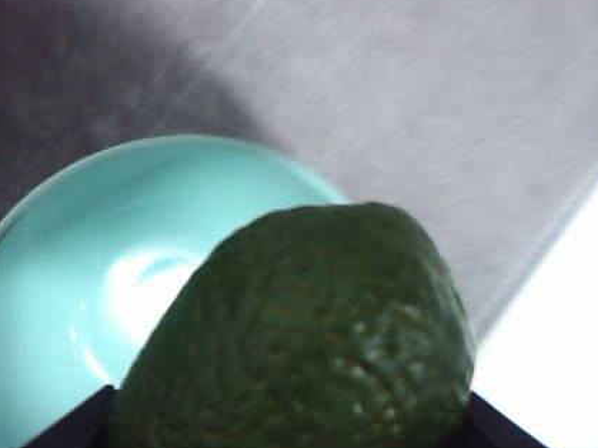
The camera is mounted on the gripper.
Input: How far away from the viewer does the teal bowl at (70, 311) sit (centimeters)? Tell me briefly.
Output: 20.2 centimetres or so.
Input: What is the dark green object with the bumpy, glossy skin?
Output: An avocado
Input: Tell me how far into the scene the surface at (391, 276) sits, measured from the camera. In centimeters, please. Answer in a sentence.
Output: That's 9.1 centimetres.
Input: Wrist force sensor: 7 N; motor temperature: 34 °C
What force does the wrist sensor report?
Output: 7 N
Input: Depth estimate for the surface at (543, 30), please. In centimeters, please. Tell me briefly.
Output: Maybe 25.7 centimetres.
Input: Depth of the avocado at (291, 398) from the viewer (centimeters)? Answer in a sentence.
Output: The camera is 8.3 centimetres from the avocado at (291, 398).
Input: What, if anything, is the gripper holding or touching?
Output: The gripper is holding an avocado.
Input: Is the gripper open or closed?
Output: Closed around an object
